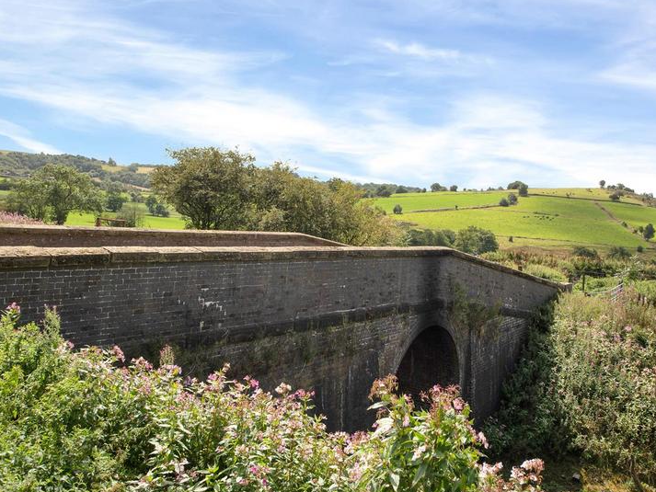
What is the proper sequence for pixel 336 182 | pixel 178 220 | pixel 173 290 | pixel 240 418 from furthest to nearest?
pixel 178 220 > pixel 336 182 > pixel 173 290 > pixel 240 418

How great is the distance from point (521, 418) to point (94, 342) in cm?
1047

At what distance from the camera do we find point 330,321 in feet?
29.2

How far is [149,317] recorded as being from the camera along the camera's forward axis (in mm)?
6410

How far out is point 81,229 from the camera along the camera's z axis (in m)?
9.58

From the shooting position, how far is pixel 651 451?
1144 centimetres

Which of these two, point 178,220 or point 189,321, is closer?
point 189,321

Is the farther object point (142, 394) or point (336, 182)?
point (336, 182)

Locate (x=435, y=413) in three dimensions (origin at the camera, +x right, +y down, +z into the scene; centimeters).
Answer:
(59, 92, 323)

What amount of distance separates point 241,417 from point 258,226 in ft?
62.3

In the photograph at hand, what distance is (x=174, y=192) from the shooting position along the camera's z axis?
24.5m

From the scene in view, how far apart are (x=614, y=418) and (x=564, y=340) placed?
114 inches

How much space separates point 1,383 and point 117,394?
0.76 m

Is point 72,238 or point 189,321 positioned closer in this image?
point 189,321

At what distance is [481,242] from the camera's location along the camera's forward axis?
135ft

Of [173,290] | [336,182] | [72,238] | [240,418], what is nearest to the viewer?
[240,418]

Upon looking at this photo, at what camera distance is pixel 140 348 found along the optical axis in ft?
20.7

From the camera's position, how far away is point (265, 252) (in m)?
7.73

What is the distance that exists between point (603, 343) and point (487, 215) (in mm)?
42574

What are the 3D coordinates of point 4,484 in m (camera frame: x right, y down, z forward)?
(-1.74, 1.28, 3.19)

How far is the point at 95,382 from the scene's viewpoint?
4.32 meters

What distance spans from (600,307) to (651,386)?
12.3 ft

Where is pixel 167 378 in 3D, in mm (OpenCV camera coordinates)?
(-1273, 1052, 4682)
